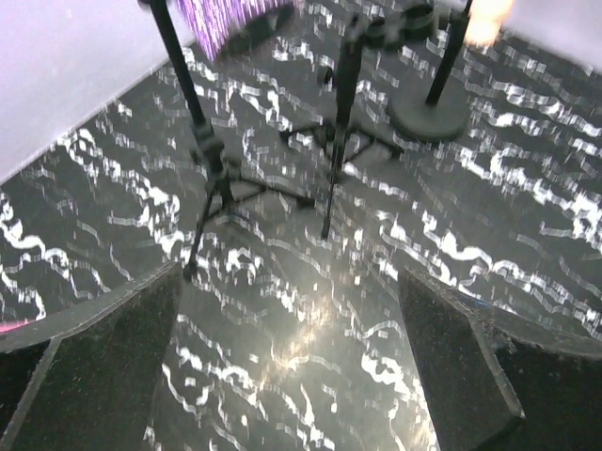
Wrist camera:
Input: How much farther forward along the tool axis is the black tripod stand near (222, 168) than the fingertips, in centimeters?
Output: 21.2 cm in the pointing direction.
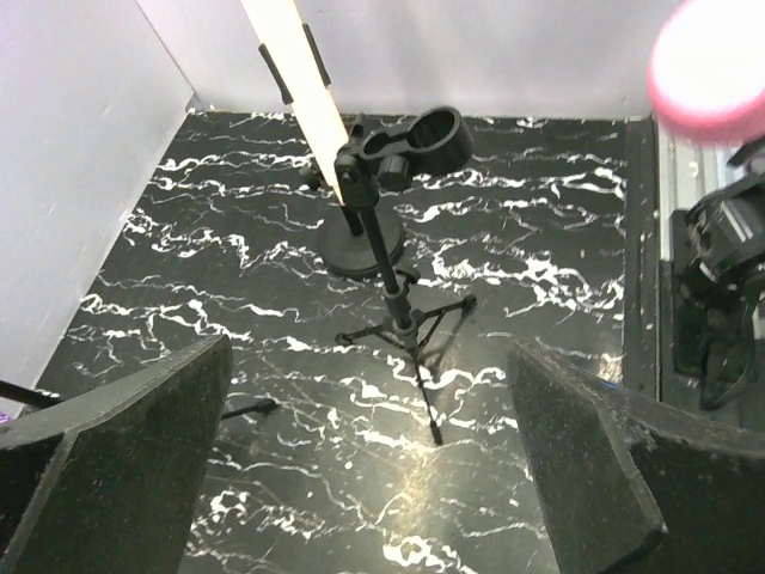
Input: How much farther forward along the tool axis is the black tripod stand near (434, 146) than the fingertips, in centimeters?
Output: 11.4 cm in the pointing direction.
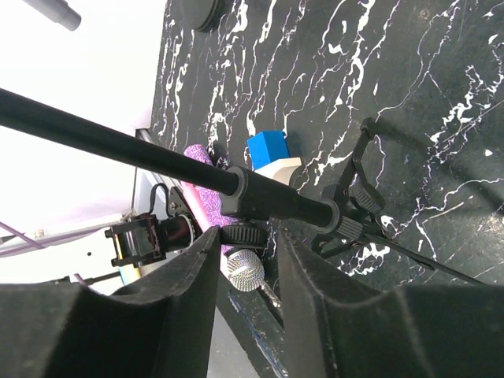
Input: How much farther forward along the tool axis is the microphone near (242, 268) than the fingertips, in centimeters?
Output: 10.7 cm in the pointing direction.
